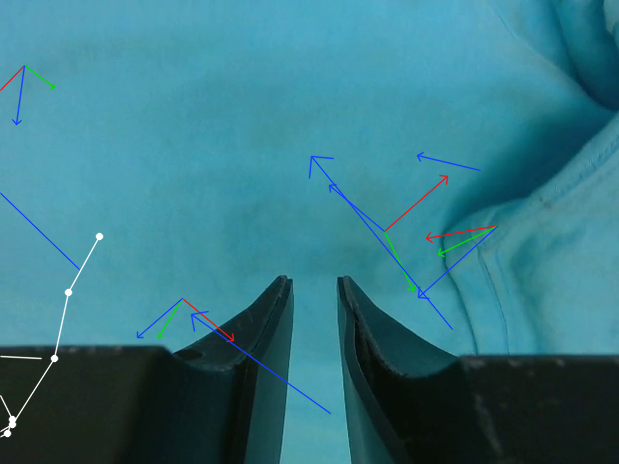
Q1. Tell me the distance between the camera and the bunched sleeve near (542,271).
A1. From where the picture was taken, the bunched sleeve near (542,271) is about 17.2 cm away.

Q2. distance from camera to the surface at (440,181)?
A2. The surface at (440,181) lies at roughly 17.1 cm from the camera.

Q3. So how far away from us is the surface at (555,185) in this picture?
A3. From where the picture was taken, the surface at (555,185) is about 14.8 cm away.

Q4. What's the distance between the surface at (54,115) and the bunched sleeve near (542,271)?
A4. The straight-line distance between the surface at (54,115) and the bunched sleeve near (542,271) is 22.5 cm.

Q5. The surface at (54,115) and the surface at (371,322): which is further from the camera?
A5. Between the surface at (54,115) and the surface at (371,322), the greater distance from the camera belongs to the surface at (54,115).

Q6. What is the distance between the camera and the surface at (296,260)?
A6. The estimated depth of the surface at (296,260) from the camera is 18.2 cm.

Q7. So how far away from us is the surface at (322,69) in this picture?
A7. Seen from the camera, the surface at (322,69) lies at a depth of 15.5 cm.

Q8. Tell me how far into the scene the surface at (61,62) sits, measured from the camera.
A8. In camera coordinates, the surface at (61,62) has a depth of 15.3 cm.

